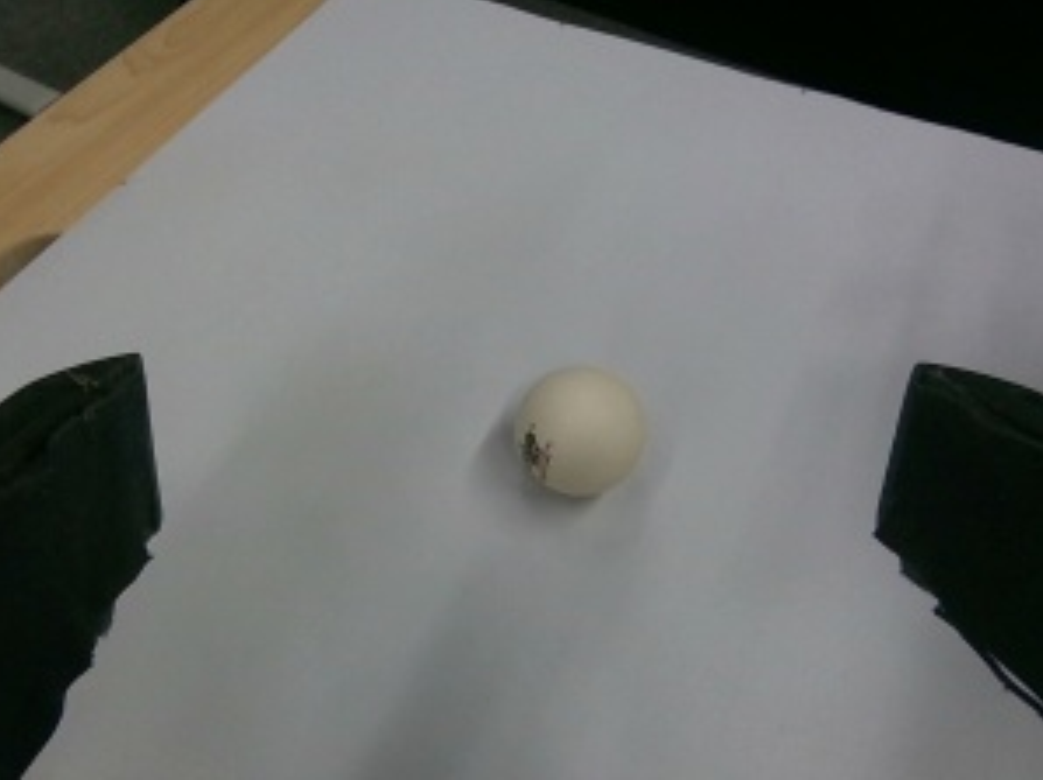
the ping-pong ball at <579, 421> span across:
0.039 m.
